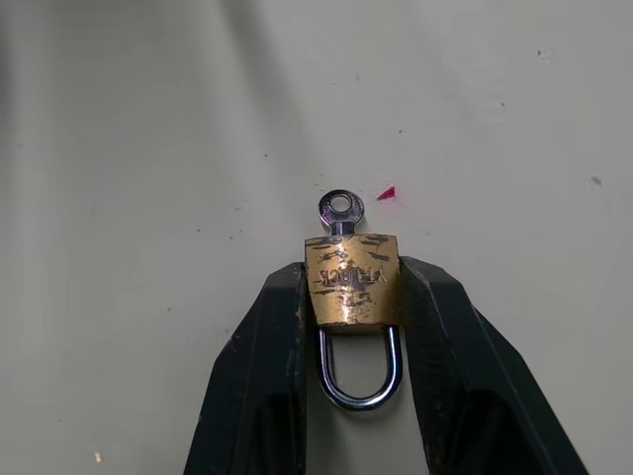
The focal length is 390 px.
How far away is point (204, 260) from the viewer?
105mm

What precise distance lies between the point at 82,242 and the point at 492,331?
0.103 metres

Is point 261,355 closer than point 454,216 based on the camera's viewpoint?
Yes

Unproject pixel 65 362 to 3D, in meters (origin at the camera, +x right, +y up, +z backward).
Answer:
(-0.060, -0.031, -0.095)

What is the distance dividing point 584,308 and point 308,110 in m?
0.098

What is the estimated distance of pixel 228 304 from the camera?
10.1 cm

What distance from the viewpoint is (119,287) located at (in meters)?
0.102

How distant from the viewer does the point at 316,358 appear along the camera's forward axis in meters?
0.092

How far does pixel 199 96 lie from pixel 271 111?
0.079 feet

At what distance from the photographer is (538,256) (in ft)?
0.361

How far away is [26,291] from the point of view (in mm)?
101

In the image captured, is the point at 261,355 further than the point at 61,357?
No

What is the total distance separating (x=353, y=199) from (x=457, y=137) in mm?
44

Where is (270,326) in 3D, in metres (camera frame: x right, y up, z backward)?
(-0.007, -0.016, -0.071)

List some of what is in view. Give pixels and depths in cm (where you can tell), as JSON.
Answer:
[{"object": "tiny red fleck", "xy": [387, 193], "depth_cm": 11.6}, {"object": "small silver key", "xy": [341, 210], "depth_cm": 10.9}, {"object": "cream tabletop", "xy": [148, 147]}, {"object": "tiny golden-yellow brass padlock", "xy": [351, 281], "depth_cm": 9.2}]

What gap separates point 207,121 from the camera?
0.122 m

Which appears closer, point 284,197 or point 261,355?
point 261,355

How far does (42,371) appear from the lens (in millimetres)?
94
